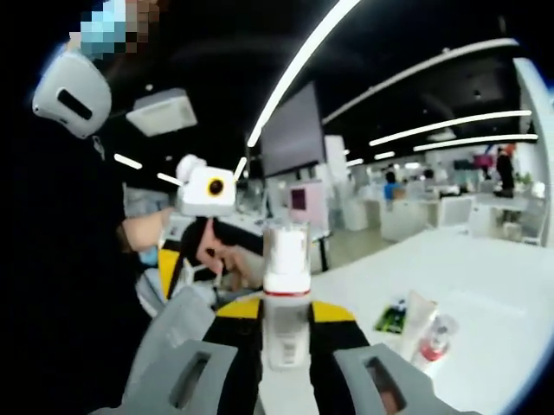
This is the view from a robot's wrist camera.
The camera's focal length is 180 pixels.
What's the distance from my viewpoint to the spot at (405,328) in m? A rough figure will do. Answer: The distance from the camera to the spot at (405,328) is 0.2m.
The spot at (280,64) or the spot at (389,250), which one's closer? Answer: Looking at the spot at (389,250) and the spot at (280,64), what sits nearer the lens is the spot at (389,250).
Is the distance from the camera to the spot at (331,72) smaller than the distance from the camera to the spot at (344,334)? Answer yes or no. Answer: No.
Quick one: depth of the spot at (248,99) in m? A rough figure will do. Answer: Along the camera's viewing axis, the spot at (248,99) is 2.6m out.
